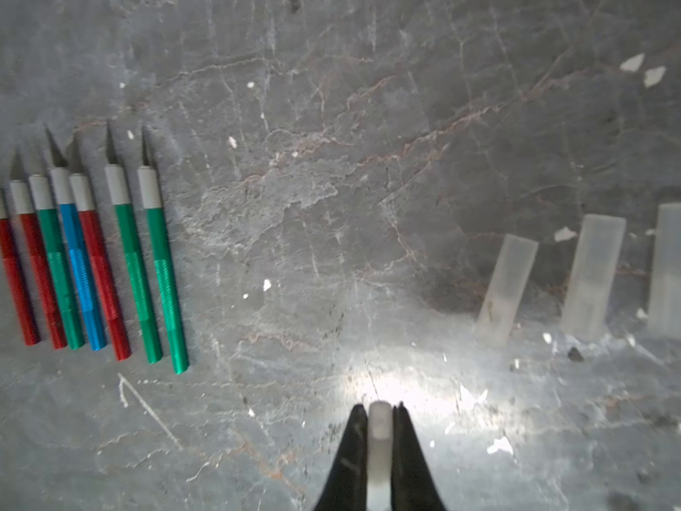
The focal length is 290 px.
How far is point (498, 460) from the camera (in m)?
0.13
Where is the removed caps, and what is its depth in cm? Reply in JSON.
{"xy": [592, 276], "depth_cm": 10.5}
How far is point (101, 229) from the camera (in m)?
0.18
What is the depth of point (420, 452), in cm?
7.3
